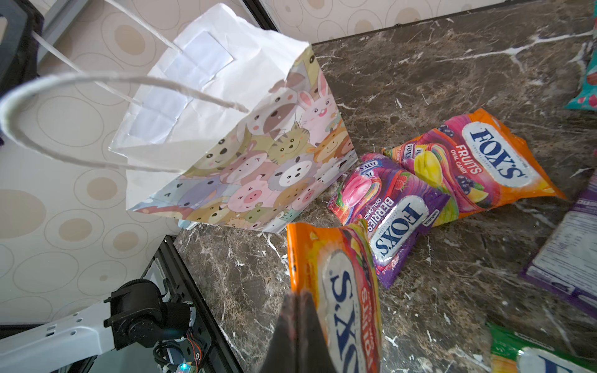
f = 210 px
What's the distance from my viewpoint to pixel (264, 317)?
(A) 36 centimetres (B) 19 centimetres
A
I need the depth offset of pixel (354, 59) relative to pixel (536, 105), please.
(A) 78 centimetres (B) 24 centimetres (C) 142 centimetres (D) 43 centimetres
B
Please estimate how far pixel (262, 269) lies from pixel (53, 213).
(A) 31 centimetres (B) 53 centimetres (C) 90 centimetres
B
